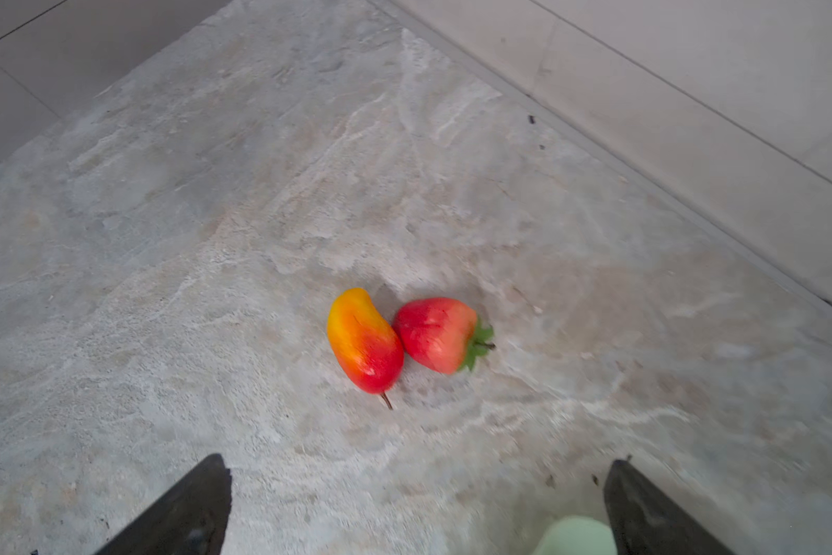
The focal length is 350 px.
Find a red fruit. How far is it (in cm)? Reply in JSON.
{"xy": [444, 337], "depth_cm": 26.4}
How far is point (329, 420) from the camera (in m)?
0.288
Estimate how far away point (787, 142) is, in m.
0.283
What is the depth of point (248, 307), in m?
0.319
